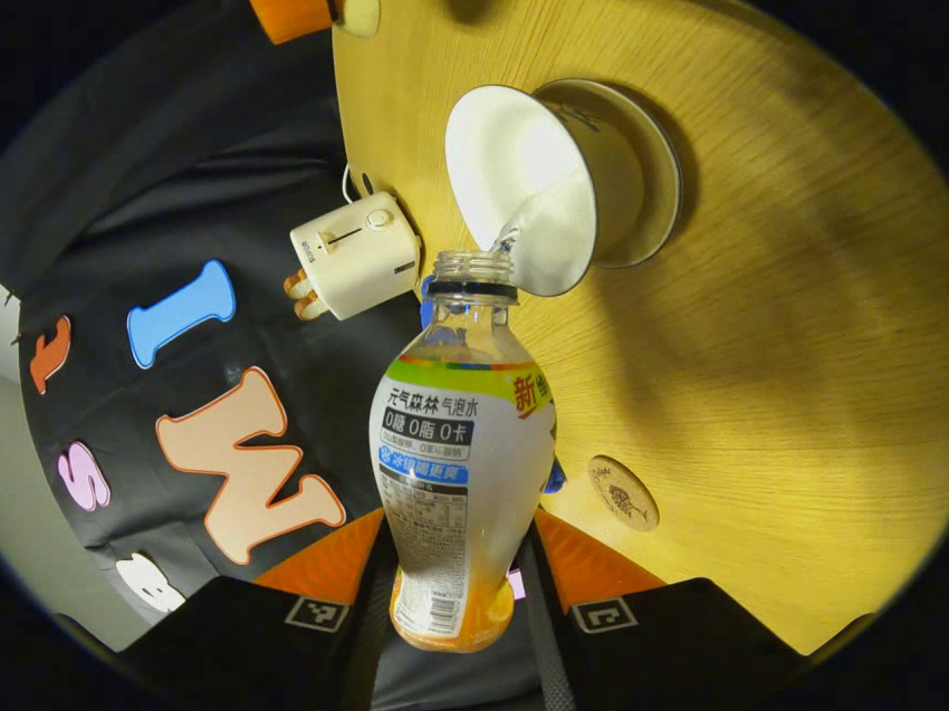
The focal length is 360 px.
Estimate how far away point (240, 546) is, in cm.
48.5
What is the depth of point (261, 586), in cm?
6.6
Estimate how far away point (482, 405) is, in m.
0.086
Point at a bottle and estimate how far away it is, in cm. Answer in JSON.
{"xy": [465, 411], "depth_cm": 8.5}
